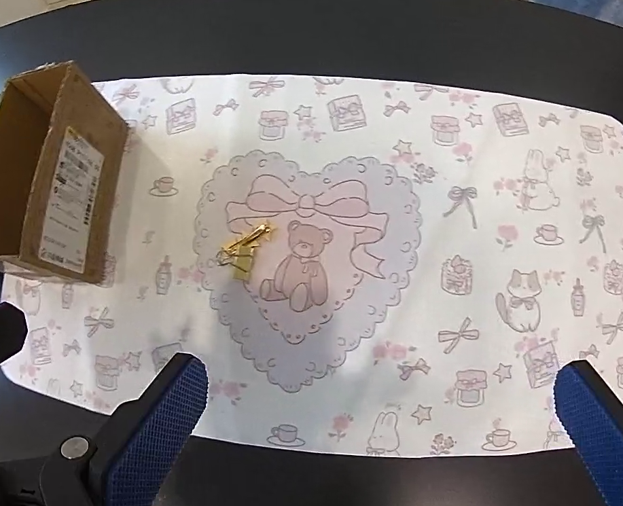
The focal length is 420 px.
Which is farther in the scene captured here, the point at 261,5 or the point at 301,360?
the point at 261,5

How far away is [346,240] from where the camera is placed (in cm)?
39.6

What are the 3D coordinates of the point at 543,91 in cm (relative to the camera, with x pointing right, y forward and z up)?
(26.6, 40.5, 19.3)

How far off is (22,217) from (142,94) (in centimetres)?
20.6

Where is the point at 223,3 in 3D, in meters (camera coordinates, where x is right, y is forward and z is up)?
(-0.132, 0.480, 0.332)

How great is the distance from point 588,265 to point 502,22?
12.70 inches

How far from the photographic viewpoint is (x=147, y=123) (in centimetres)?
45.0

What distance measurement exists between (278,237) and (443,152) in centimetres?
18.8

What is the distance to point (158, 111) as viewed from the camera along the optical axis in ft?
1.483

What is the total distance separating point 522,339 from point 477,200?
0.146 m

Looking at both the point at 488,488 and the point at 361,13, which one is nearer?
the point at 488,488

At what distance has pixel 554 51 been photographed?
1.360 ft

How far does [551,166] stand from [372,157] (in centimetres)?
19.6

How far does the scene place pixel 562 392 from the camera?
0.310 ft

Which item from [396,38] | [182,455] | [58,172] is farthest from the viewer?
[396,38]

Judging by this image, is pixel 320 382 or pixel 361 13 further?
pixel 361 13

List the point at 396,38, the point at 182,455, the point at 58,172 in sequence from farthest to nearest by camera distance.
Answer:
1. the point at 396,38
2. the point at 182,455
3. the point at 58,172

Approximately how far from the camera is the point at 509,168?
391 millimetres

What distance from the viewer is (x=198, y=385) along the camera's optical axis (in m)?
0.110

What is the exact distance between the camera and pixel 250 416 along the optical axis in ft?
1.225

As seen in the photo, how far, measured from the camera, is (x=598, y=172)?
1.243 feet

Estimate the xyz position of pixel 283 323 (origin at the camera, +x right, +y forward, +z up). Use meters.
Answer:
(-0.027, 0.387, -0.066)

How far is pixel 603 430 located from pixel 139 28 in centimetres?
63.1
